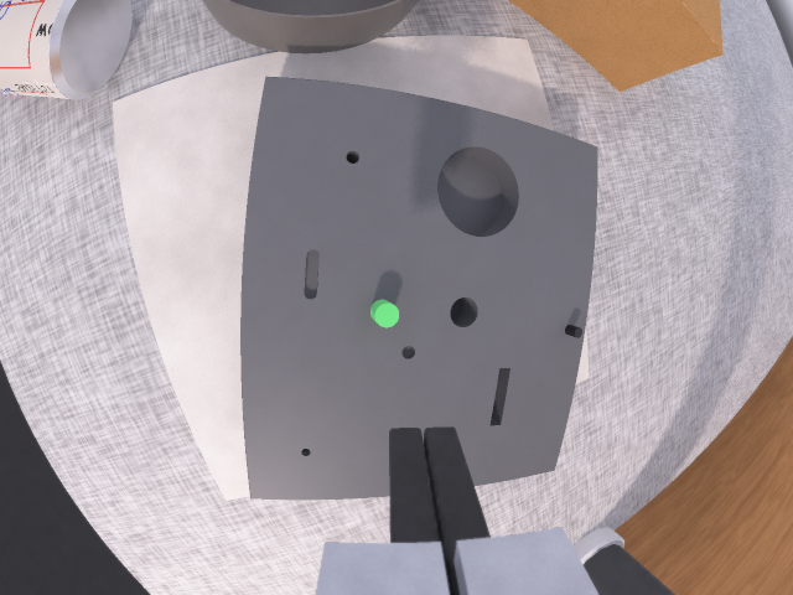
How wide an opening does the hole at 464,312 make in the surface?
15 millimetres

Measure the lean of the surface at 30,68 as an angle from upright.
36 degrees

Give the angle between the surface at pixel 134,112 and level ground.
0 degrees

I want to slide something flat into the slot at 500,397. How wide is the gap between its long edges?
7 millimetres

